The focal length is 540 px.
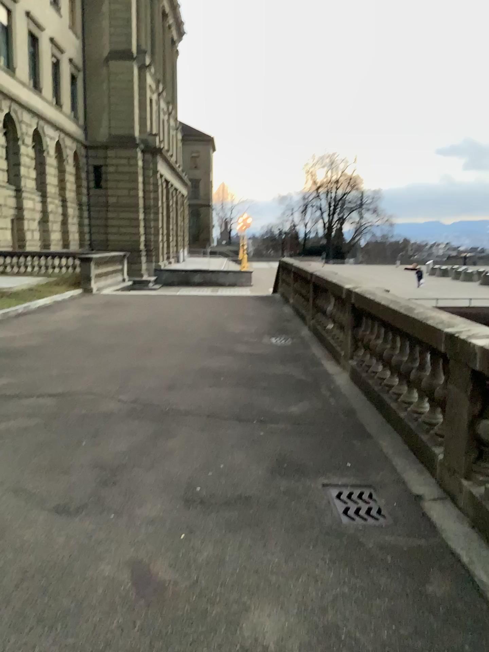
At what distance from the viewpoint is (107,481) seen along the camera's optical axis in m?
3.44

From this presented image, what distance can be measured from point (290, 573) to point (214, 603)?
439 millimetres

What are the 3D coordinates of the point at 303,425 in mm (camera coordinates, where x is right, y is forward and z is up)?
(512, 4660, -915)

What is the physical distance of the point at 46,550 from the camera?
2.67 metres

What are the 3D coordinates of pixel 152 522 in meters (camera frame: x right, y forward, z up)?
(-0.50, 3.01, -1.13)

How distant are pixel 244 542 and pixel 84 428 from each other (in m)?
1.94

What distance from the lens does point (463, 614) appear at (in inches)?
94.6

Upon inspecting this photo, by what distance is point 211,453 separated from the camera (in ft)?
13.1

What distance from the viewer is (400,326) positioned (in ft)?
15.2

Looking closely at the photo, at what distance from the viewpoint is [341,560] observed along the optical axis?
2773 millimetres

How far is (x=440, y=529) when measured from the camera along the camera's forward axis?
3098mm

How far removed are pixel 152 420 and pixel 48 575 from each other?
6.92ft

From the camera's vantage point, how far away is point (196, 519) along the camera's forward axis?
3074 mm

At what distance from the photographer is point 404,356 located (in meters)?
4.59

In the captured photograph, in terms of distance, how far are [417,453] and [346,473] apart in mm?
683

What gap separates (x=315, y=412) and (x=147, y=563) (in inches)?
103

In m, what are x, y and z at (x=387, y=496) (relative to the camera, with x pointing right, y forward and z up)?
(0.93, 3.50, -1.15)
